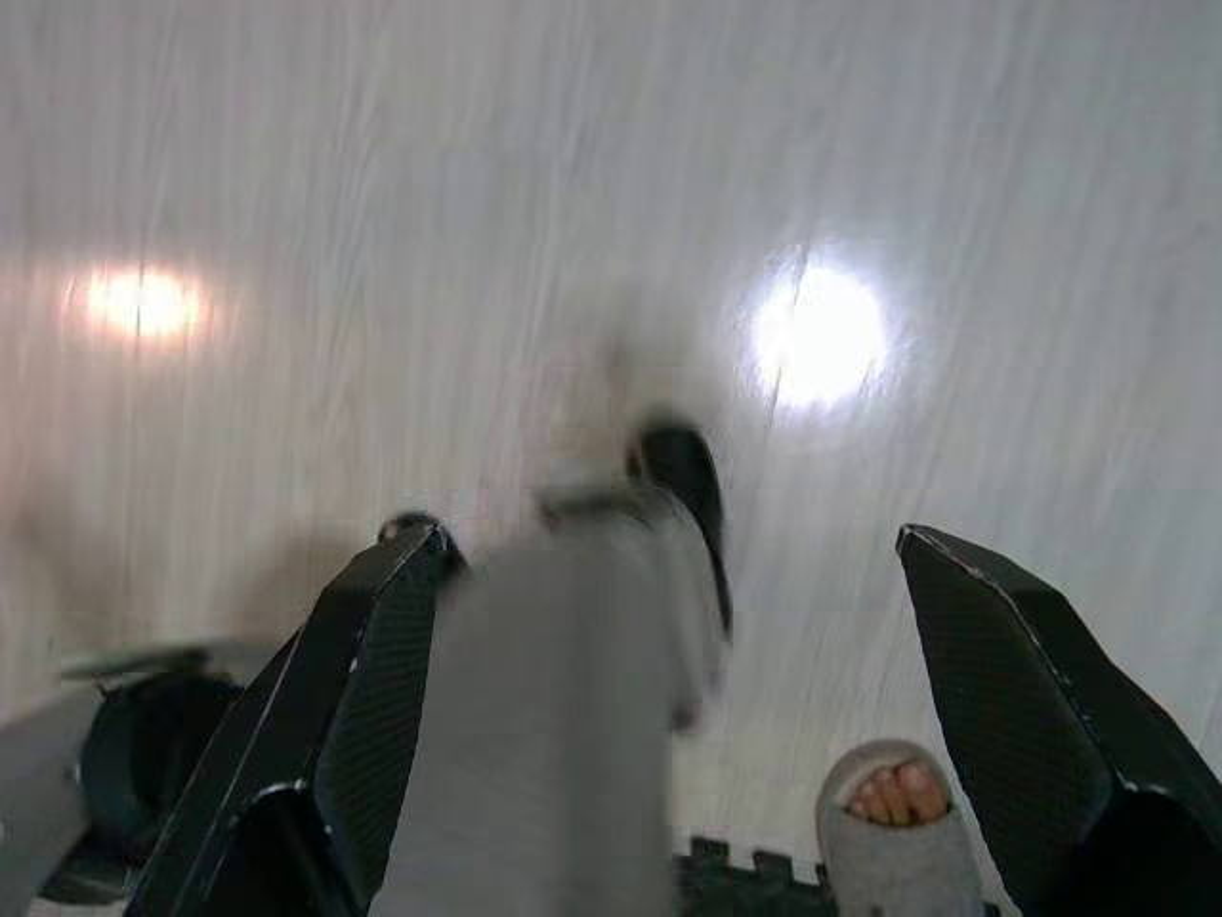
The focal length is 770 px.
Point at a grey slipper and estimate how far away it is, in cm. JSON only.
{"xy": [884, 870], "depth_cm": 61.2}
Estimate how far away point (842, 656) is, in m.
0.663
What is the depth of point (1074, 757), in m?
0.070
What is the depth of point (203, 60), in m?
0.654
